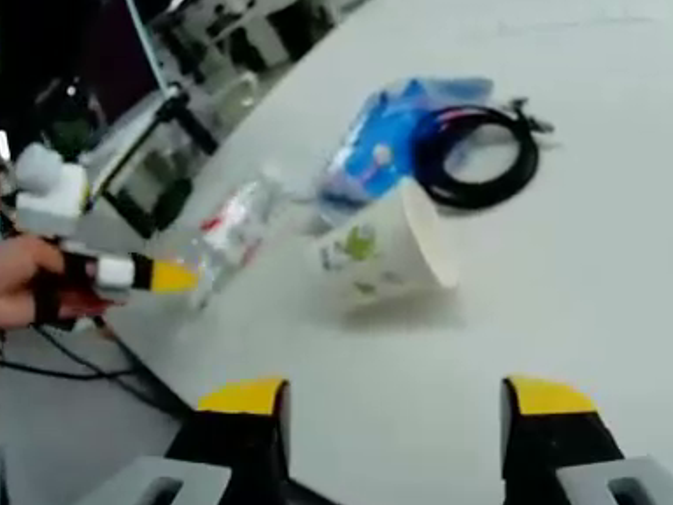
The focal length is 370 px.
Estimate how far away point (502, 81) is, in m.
0.381
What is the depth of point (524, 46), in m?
0.419
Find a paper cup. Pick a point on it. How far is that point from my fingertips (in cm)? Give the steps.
Where the fingertips would meet: at (413, 368), depth ~ 12.8 cm
Paper cup: at (391, 251), depth ~ 20.9 cm
Ahead = object depth - fingertip depth = 20.9 - 12.8 = 8.1 cm
Right of the fingertips ~ -0.6 cm
Down from the fingertips ~ -3.6 cm
Straight-line distance = sqrt(ahead**2 + right**2 + down**2) = sqrt(8.1**2 + (-0.6)**2 + (-3.6)**2) = 8.9 cm
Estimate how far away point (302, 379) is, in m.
0.238
